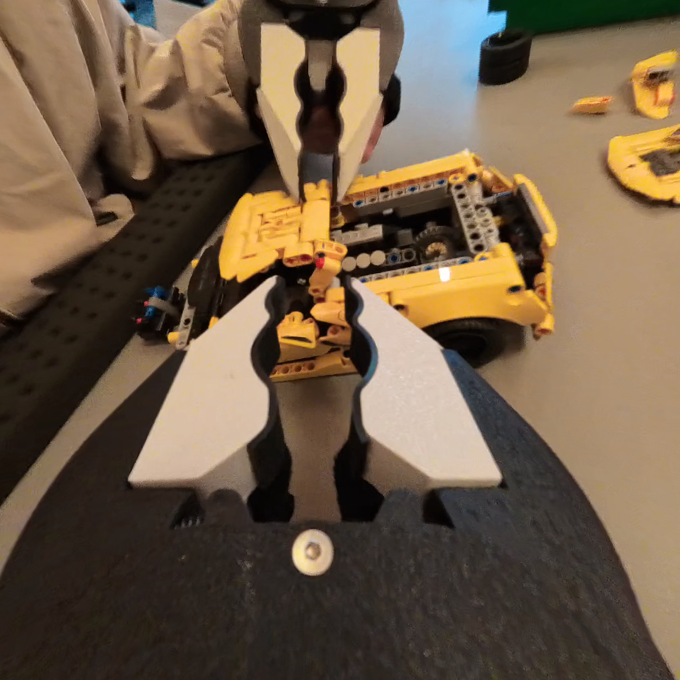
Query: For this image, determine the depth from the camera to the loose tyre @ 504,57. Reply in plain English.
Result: The depth of the loose tyre @ 504,57 is 0.302 m.
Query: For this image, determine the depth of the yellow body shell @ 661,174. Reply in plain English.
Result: The depth of the yellow body shell @ 661,174 is 0.215 m.
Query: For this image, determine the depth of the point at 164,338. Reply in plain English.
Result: The depth of the point at 164,338 is 0.246 m.
